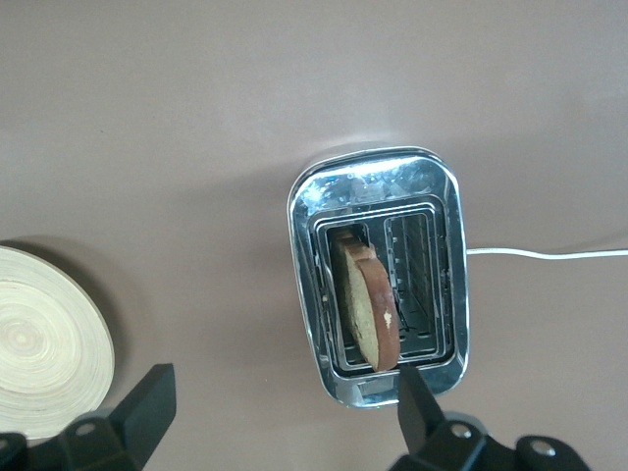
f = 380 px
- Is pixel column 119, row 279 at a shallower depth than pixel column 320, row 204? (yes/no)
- No
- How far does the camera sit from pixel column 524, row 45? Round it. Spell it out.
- Forty-six centimetres
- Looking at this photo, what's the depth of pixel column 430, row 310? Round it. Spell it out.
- Thirty-eight centimetres
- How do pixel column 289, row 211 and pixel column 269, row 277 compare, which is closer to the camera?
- Pixel column 289, row 211
